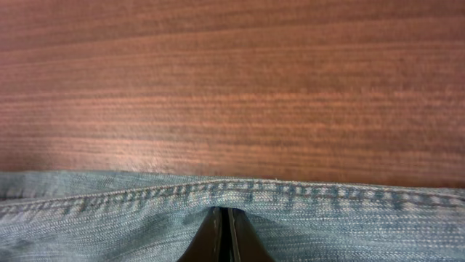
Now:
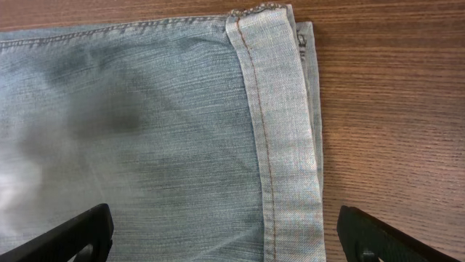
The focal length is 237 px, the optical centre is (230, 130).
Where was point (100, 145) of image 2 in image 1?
out of view
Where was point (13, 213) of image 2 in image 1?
out of view
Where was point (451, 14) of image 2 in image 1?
out of view
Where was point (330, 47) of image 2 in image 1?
out of view
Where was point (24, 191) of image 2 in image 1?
out of view
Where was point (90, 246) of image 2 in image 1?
on the gripper
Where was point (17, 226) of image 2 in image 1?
out of view
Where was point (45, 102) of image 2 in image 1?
out of view
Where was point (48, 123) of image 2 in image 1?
out of view
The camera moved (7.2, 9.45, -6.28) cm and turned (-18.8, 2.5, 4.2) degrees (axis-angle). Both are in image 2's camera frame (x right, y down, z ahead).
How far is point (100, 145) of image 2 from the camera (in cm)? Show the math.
In image 1: out of view, so can't triangulate
Depth ≈ 18.0 cm
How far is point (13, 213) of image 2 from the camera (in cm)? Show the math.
In image 1: out of view, so can't triangulate
Depth ≈ 20.0 cm
